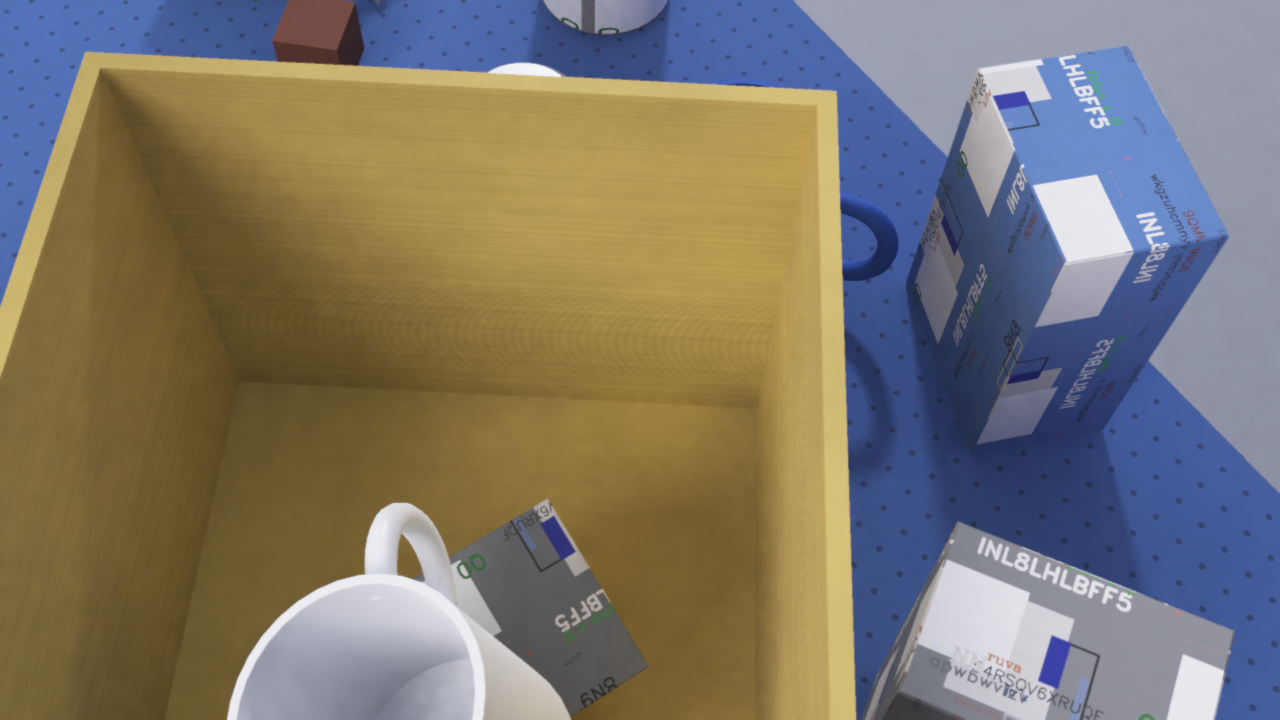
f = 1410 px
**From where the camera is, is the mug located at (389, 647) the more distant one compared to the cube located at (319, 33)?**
No.

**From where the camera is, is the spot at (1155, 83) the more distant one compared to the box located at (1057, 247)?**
Yes.

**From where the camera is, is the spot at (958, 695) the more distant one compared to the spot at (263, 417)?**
No.

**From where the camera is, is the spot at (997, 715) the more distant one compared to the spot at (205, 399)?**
No.

